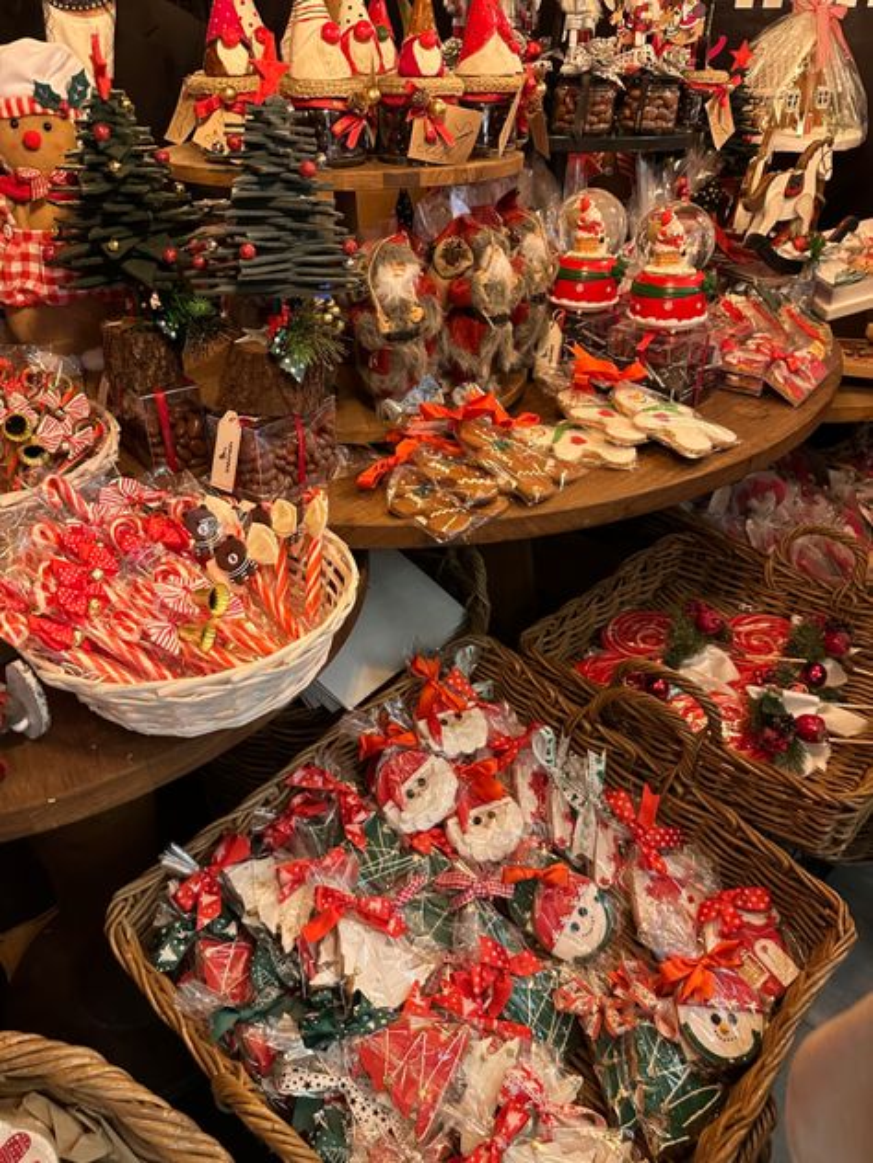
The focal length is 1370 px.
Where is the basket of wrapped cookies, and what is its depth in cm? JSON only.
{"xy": [488, 937], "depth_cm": 113.6}
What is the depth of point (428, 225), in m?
1.316
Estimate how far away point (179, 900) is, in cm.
109.7
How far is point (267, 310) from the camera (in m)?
1.158
